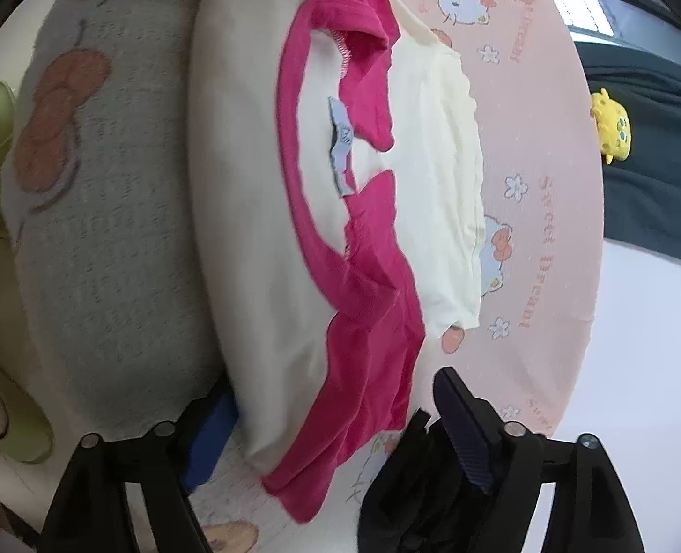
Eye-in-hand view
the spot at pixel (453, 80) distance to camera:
37.3 centimeters
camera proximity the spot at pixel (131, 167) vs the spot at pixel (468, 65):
the spot at pixel (131, 167)
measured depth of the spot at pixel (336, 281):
13.3 centimeters
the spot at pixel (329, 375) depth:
13.0 centimeters
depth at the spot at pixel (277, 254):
10.0 centimeters
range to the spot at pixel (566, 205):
44.2 centimeters
